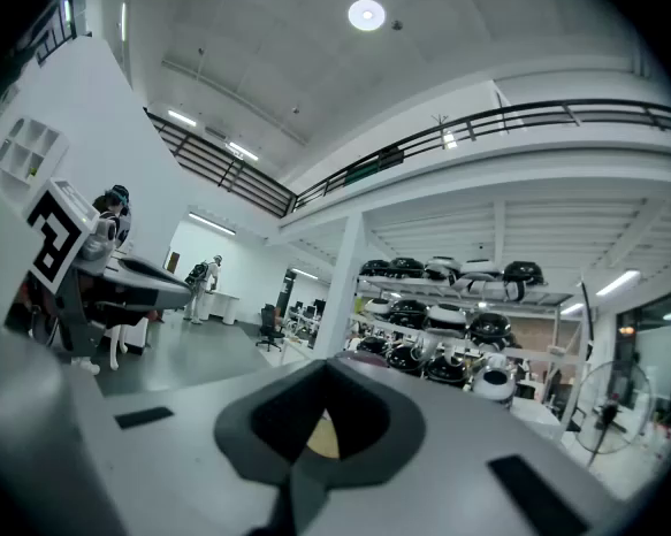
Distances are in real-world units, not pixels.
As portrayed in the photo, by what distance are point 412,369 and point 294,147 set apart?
6371 millimetres

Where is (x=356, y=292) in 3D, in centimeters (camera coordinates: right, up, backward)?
(22.6, -26.9, -186.9)

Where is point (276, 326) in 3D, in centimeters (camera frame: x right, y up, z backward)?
(-162.1, -161.5, -451.4)

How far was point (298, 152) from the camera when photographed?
513.0 cm

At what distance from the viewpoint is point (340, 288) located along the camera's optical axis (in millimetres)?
1870

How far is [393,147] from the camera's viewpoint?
7.673 ft

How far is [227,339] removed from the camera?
9.623 ft

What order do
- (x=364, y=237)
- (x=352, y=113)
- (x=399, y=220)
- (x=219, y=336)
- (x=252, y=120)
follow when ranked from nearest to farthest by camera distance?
(x=364, y=237) < (x=399, y=220) < (x=219, y=336) < (x=352, y=113) < (x=252, y=120)

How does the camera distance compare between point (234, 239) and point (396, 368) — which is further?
point (234, 239)

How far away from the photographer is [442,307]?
1.171 meters

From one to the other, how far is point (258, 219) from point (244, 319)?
2.757m

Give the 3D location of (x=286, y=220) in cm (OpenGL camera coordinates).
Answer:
(-109.0, 106.3, -368.2)

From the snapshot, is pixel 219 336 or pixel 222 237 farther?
pixel 222 237

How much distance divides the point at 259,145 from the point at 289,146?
3.829ft

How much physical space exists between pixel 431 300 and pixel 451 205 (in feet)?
3.373

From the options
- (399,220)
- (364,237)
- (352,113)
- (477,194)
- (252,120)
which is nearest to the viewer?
(477,194)

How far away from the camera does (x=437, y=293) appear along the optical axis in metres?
1.702

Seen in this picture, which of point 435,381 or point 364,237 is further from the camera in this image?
point 364,237

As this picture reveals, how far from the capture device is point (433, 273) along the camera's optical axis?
1.270m

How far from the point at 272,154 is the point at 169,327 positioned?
6.031 metres

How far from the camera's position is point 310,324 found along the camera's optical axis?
21.796 ft

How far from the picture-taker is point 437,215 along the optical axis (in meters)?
2.059

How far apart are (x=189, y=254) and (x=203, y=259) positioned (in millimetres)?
372
